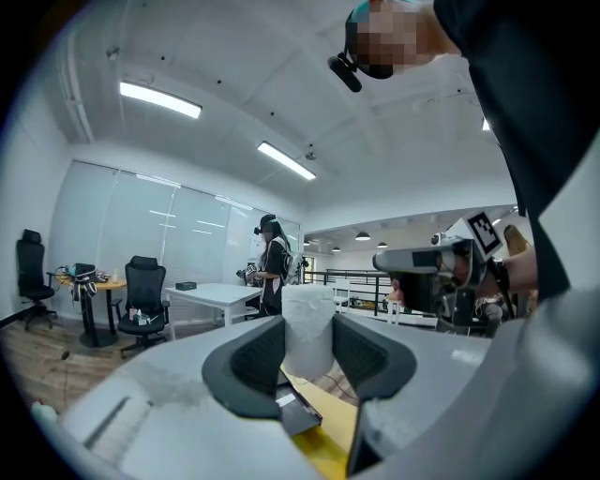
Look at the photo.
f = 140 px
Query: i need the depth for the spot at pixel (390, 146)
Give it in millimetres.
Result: Approx. 2382 mm.
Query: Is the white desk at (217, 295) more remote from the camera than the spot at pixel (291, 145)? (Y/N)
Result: N.
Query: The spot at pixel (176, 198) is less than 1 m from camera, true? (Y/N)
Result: N.
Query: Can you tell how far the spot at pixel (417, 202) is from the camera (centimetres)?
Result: Approx. 216.4 cm.
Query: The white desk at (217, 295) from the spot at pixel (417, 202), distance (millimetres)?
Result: Approx. 3410 mm.
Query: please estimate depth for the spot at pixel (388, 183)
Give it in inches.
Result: Approx. 101.3 in.
